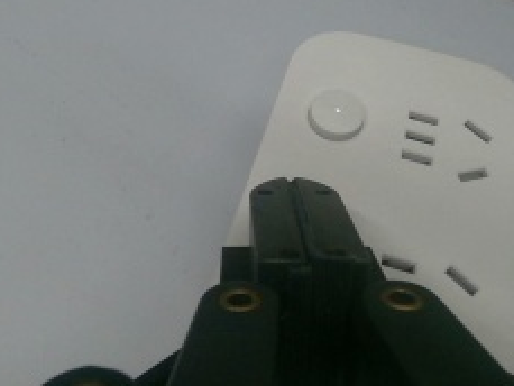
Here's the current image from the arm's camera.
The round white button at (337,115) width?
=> ~1.4 cm
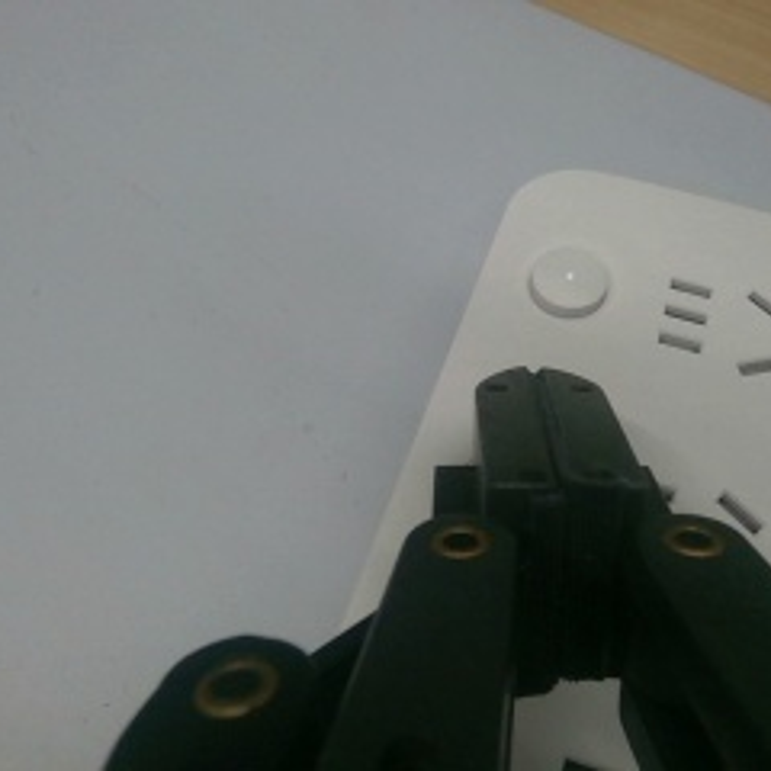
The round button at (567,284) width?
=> ~1.5 cm
